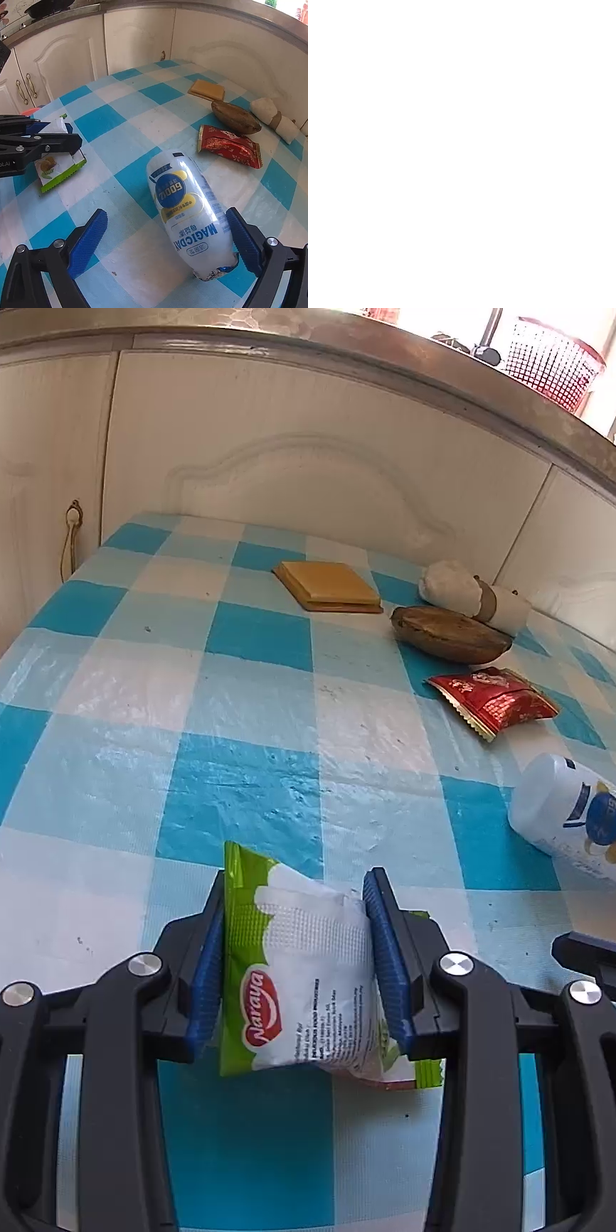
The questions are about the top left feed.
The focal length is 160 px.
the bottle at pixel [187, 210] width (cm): 4.0
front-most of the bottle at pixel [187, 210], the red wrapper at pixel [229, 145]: bottle
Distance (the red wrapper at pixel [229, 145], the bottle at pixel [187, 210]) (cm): 9.9
